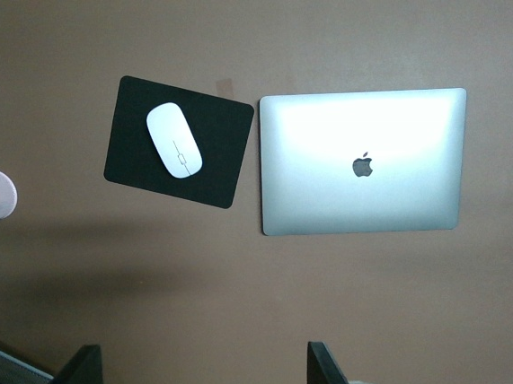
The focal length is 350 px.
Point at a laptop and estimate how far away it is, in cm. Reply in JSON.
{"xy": [356, 161], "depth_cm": 52.4}
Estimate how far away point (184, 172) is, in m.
0.524
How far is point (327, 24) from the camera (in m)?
0.498
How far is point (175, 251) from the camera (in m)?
0.561
